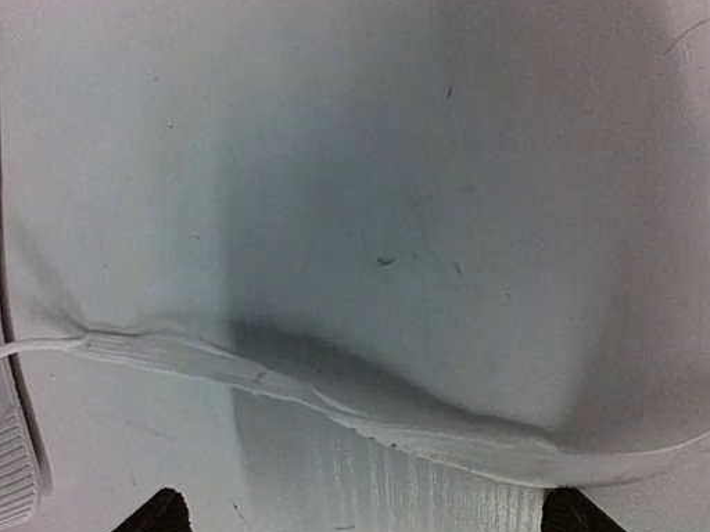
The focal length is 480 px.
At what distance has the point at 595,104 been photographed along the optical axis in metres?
0.08

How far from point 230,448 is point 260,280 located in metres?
0.05

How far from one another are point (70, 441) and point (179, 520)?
10.6cm

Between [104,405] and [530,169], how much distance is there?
149mm

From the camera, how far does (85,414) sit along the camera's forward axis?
0.15 metres

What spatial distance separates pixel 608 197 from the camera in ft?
0.26

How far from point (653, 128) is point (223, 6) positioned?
0.323 feet

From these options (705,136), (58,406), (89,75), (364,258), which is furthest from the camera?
(58,406)

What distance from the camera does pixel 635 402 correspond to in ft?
0.27

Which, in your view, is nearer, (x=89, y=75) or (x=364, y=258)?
(x=364, y=258)

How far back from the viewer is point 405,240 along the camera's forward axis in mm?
96

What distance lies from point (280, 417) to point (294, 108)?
0.07 meters

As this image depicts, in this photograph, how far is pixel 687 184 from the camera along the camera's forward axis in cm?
7.3

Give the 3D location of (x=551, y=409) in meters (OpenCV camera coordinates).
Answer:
(0.041, 0.030, 0.090)

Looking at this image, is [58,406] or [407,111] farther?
[58,406]

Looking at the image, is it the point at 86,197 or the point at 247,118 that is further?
the point at 86,197

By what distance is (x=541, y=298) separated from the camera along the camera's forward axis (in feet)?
0.29

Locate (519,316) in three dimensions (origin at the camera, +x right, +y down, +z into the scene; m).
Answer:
(0.032, 0.010, 0.090)

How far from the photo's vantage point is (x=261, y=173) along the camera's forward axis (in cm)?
10.5

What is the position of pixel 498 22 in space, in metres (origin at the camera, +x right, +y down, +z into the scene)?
(0.027, -0.047, 0.081)

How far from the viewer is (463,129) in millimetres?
87

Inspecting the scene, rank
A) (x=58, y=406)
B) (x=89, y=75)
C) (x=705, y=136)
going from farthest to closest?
(x=58, y=406) → (x=89, y=75) → (x=705, y=136)

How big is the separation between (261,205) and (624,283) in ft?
0.26
